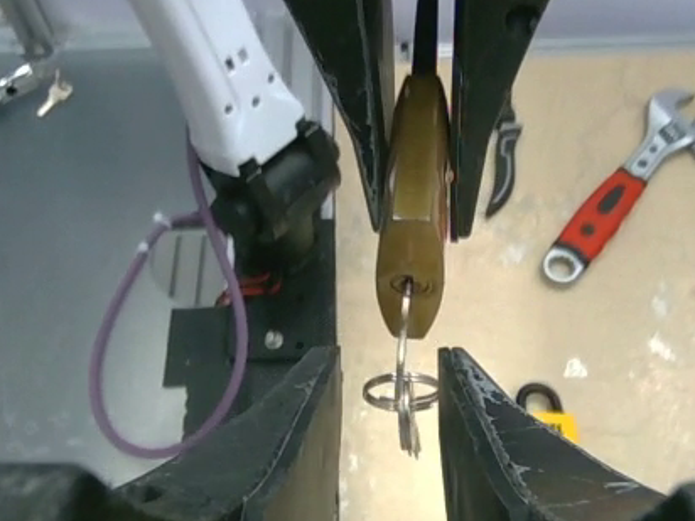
In this image, the depth of the spot at (554, 201) is roughly 62.8 cm.
The photo places the spot at (257, 300) at a depth of 58.3 cm.
Relative to the spot at (343, 317), the spot at (520, 78) is further back by 12.5 cm.
